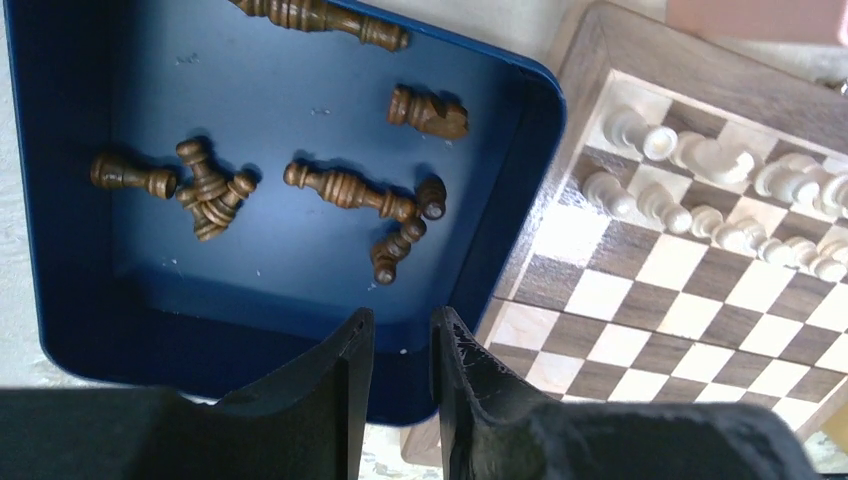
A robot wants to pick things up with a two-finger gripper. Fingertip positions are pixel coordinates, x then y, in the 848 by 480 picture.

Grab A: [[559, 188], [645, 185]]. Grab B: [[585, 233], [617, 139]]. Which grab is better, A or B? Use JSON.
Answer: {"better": "A", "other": "blocked"}

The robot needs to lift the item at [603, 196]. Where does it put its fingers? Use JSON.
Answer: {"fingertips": [[572, 189], [633, 185]]}

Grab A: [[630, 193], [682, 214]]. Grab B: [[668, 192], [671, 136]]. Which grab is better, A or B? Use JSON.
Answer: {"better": "A", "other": "finger_hits_object"}

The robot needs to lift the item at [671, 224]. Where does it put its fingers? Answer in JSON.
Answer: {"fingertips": [[655, 178], [655, 229]]}

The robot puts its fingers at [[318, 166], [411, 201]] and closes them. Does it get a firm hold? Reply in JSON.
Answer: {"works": false, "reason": "too_narrow"}

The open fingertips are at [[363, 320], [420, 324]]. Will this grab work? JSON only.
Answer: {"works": false, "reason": "misses"}

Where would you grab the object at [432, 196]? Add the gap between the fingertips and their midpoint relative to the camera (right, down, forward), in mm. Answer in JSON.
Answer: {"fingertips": [[367, 282], [385, 163]], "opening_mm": 68, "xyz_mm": [-28, -9, 223]}

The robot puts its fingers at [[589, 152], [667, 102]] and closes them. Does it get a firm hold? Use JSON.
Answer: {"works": true}

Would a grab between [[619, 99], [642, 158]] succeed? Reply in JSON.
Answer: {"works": true}

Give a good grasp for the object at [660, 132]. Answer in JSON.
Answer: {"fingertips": [[607, 166], [650, 90]]}

